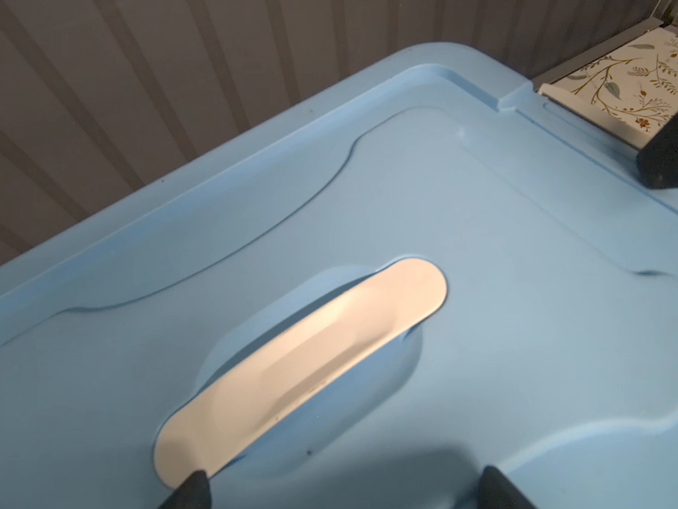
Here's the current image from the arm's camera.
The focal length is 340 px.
1. For the white handle to have a smaller x coordinate than the blue lid, which way must the x-axis increase across the image: right or left?
right
2. Which side, right or left, should the arm veer to deliberately nudge the blue lid?
right
